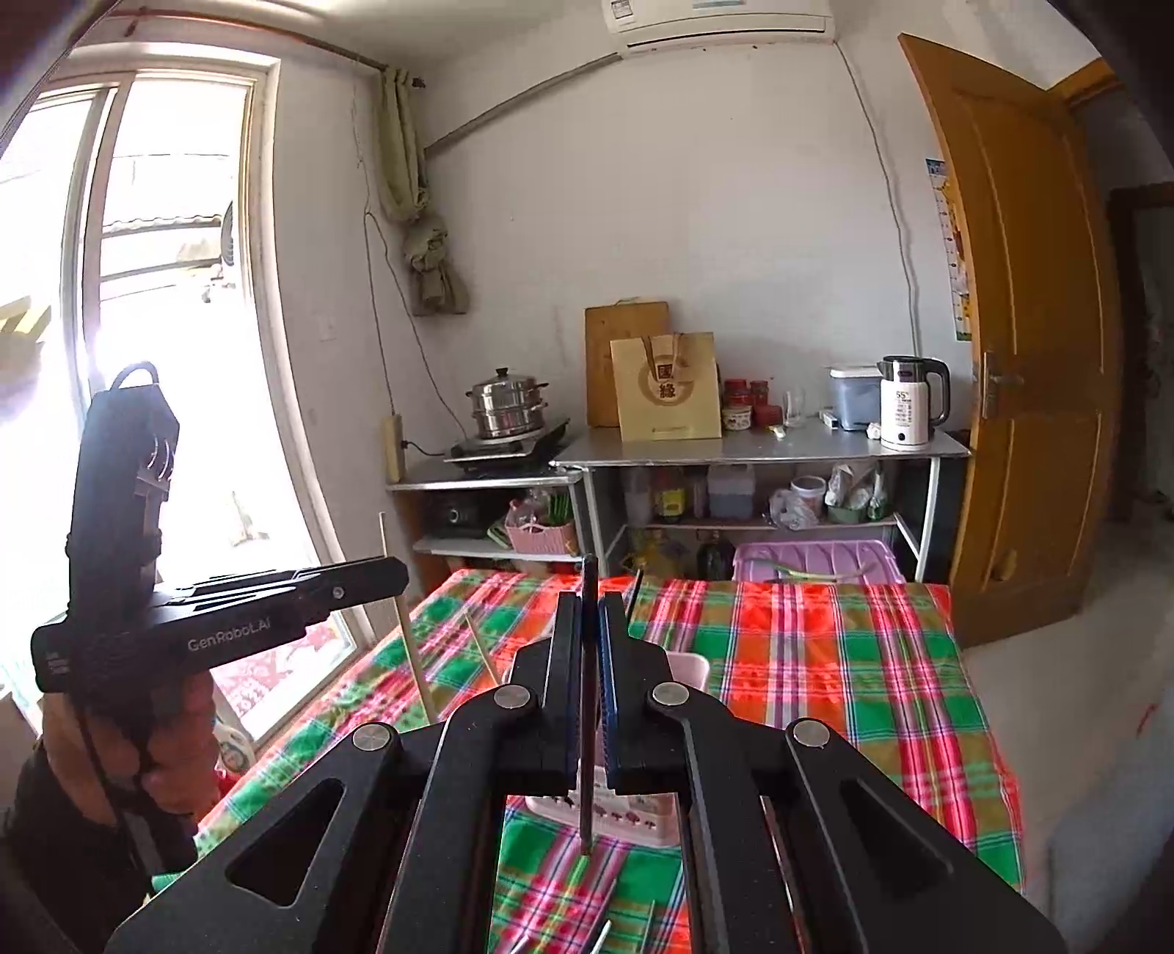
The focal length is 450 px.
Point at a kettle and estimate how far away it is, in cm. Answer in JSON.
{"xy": [907, 425], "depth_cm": 92.7}
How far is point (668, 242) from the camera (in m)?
1.381
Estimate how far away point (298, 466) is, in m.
1.243
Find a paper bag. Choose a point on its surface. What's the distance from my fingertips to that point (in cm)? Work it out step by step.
Where the fingertips would meet: at (587, 617), depth ~ 12.9 cm
Paper bag: at (666, 376), depth ~ 128.8 cm
Forward = object depth - fingertip depth = 128.8 - 12.9 = 115.9 cm
Right of the fingertips ~ 24.4 cm
Down from the fingertips ~ -38.1 cm
Straight-line distance = sqrt(forward**2 + right**2 + down**2) = sqrt(115.9**2 + 24.4**2 + (-38.1)**2) = 124.4 cm
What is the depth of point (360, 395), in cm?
137.9
